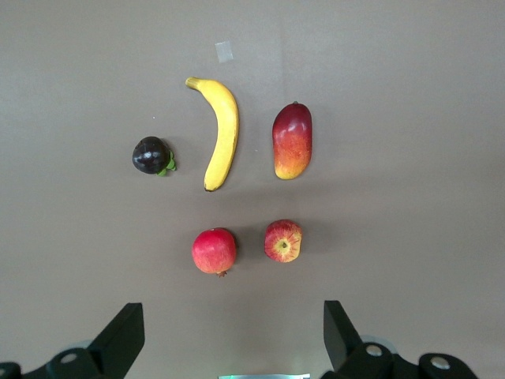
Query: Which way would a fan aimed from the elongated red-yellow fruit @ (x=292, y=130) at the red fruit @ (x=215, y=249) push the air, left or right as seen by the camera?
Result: left
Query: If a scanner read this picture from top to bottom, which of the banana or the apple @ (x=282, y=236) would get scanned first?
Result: the banana
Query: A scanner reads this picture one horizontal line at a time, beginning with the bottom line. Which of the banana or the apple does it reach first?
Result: the apple
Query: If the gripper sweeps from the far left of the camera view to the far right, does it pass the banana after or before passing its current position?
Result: before
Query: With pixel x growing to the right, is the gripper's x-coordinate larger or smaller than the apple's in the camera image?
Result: smaller
